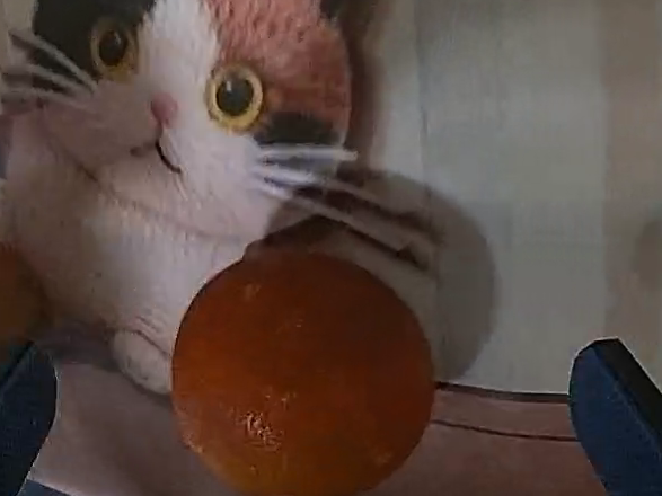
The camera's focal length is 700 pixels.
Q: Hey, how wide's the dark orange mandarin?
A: 5.4 cm, roughly.
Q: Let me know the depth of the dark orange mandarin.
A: I'd say 12.3 cm.
